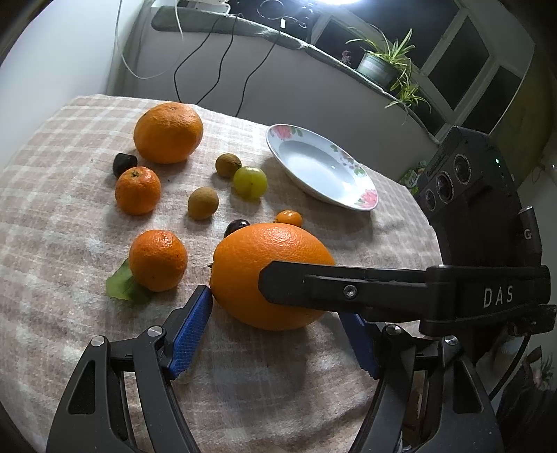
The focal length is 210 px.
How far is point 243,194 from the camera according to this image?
0.20 metres

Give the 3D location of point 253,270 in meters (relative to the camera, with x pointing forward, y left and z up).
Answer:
(0.099, 0.010, -0.018)

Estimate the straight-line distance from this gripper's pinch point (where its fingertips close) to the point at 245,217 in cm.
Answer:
8.4

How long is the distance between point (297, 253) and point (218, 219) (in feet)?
0.32

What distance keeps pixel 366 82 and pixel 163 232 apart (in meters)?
0.73

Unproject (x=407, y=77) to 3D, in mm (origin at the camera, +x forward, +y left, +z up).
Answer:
(465, -439, 510)

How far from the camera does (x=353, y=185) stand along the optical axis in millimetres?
305

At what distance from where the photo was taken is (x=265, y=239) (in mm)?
107

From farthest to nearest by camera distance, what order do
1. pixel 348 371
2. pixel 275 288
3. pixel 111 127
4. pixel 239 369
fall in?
1. pixel 111 127
2. pixel 348 371
3. pixel 239 369
4. pixel 275 288

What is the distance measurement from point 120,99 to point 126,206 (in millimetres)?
259

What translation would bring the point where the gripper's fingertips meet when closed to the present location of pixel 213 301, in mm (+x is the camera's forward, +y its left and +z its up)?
(1, 40, -11)

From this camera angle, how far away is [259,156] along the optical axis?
0.897 feet

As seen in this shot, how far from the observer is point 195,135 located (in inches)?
7.26

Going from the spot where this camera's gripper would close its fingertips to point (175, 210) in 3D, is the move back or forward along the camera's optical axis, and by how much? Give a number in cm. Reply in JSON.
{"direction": "forward", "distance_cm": 3.6}

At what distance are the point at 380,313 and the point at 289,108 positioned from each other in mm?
662

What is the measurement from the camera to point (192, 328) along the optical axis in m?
0.08

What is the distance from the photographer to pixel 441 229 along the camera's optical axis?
4.78 inches

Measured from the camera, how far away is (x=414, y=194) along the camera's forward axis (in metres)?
0.82

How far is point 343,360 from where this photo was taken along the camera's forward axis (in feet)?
0.46

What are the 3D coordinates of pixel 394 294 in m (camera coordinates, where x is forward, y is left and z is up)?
(0.057, -0.037, -0.019)

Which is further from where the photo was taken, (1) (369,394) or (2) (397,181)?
(2) (397,181)

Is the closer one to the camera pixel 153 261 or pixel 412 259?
pixel 153 261

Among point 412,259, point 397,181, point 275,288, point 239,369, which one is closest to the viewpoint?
point 275,288

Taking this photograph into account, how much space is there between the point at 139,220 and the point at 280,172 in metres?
0.18

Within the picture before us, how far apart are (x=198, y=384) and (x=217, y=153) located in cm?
23.3

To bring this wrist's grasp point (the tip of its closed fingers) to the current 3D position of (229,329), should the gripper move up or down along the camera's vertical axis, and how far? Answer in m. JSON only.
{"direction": "down", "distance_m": 0.027}
